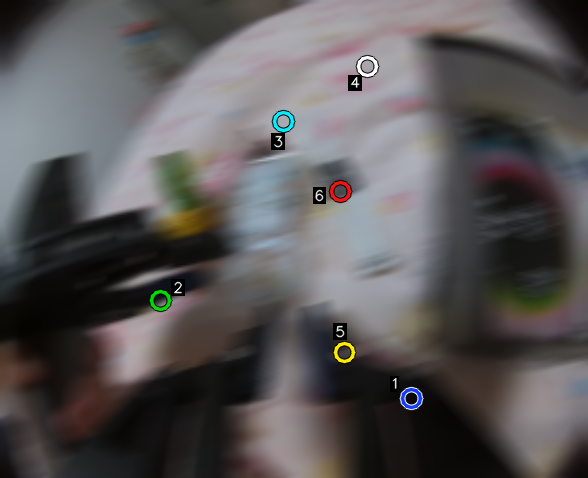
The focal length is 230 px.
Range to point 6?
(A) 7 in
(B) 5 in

A

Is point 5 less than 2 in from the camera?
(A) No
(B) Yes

A

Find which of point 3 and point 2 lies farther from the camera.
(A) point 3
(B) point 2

A

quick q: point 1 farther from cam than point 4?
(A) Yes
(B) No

B

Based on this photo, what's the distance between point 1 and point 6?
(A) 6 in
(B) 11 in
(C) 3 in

A

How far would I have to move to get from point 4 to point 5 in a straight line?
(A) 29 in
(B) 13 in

B

